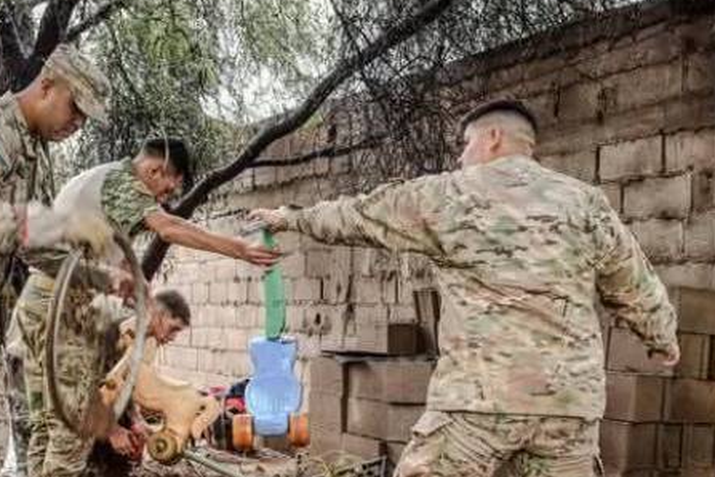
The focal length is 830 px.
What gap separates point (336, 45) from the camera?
6302 mm

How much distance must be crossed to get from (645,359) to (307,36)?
3.55 metres

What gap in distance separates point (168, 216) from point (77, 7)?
9.36 feet

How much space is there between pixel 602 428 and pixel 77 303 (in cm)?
262

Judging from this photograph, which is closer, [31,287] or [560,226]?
[560,226]

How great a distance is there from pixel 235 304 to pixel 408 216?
20.4 ft

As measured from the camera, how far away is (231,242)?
3.77 metres

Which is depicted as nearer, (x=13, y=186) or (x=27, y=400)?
(x=13, y=186)

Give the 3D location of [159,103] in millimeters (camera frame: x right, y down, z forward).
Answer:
(-1530, -1036, 6400)

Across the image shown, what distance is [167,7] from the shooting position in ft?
16.6

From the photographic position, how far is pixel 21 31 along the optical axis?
6.27 meters

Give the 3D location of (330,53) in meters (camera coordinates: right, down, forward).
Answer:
(-0.21, -1.37, 6.28)

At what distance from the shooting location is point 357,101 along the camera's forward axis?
22.5 feet

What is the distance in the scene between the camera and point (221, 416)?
7.69 metres

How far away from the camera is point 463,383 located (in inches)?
110

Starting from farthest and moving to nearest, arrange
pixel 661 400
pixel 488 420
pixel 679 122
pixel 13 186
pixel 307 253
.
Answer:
pixel 307 253 → pixel 679 122 → pixel 661 400 → pixel 13 186 → pixel 488 420

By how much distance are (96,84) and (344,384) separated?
8.12 ft

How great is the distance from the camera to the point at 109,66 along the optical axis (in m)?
6.10

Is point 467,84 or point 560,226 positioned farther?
point 467,84

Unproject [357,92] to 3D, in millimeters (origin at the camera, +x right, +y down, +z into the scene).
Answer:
(-6, -1159, 6700)

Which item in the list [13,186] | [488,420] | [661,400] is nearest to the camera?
[488,420]

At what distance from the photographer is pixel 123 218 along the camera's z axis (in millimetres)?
3817

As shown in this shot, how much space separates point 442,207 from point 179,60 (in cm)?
334
